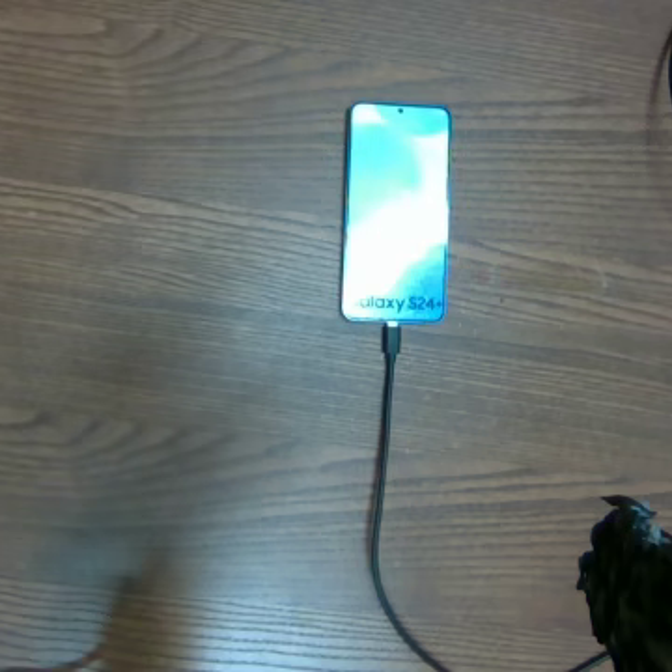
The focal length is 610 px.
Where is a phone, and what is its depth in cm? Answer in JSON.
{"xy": [400, 133], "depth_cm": 43.7}
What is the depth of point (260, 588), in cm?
44.1
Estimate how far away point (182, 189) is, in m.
0.44
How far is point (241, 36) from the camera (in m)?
0.44
